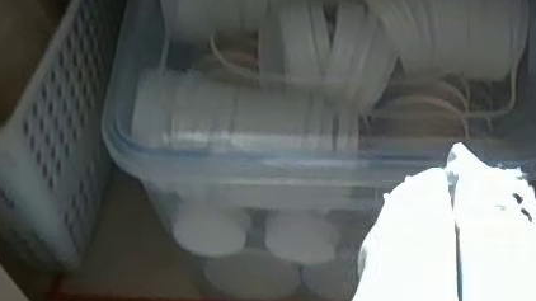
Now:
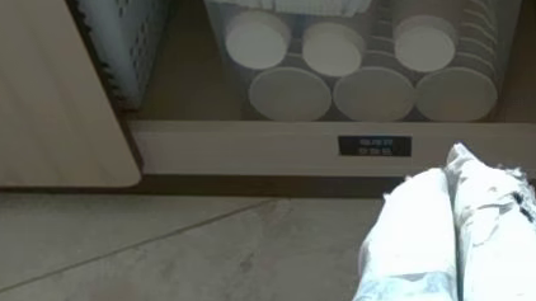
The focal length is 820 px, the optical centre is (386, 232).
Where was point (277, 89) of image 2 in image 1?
[236, 267]
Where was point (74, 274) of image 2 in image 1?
out of view
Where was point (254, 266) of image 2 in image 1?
out of view
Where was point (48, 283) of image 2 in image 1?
out of view
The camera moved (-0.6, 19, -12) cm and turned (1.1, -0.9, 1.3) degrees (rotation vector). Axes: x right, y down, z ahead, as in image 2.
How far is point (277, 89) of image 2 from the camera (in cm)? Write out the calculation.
Same point in image 1: (236, 267)
Lens distortion: small
Corrected for the turn = (236, 267) rotated by (-1.1, 0.9, -1.3) degrees = (250, 286)
Shift in y = 286 − 89 = 197 px
Pixels from centre = 286 − 232 = 54 px
Depth = (focal length × move down − pixels from centre × move ahead) ÷ shift = (820 × 19 − 54 × (-12)) ÷ 197 = (15580 − (-648)) ÷ 197 = 16228 ÷ 197 = 82.4 cm
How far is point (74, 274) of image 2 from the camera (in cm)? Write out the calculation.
Same point in image 1: out of view, so can't triangulate
Depth ≈ 85.5 cm
